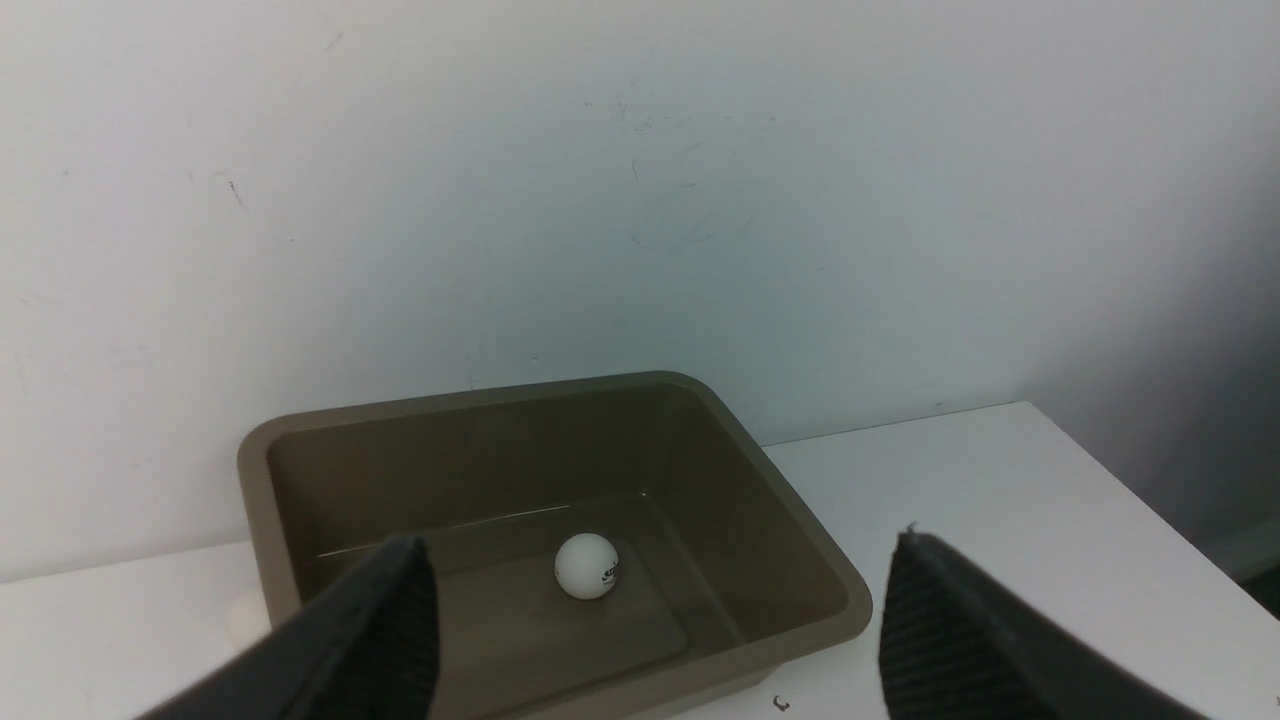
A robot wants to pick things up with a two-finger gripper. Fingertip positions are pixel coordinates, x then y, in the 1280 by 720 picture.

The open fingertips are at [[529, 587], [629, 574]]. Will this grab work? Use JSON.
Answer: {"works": true}

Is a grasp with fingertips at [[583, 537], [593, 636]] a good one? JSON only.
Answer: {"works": true}

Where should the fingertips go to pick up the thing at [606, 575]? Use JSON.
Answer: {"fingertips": [[535, 569], [624, 597]]}

